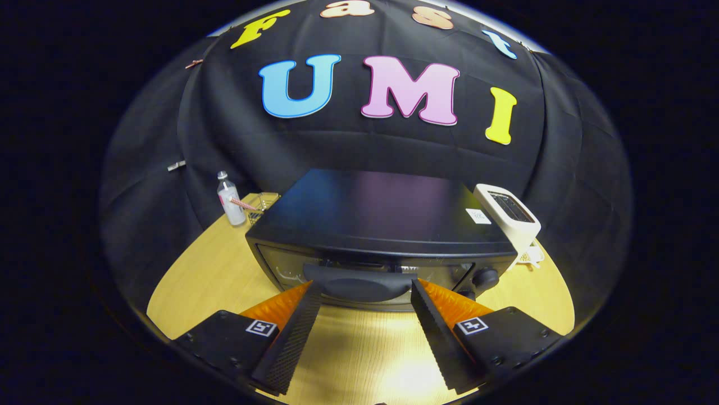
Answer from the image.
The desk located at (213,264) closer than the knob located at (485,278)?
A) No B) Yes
A)
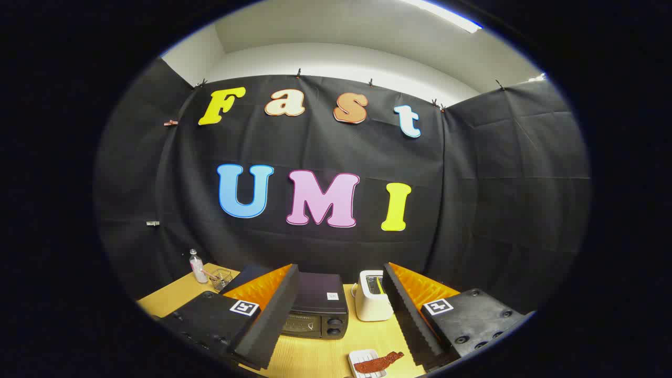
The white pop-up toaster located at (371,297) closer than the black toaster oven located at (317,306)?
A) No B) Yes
A)
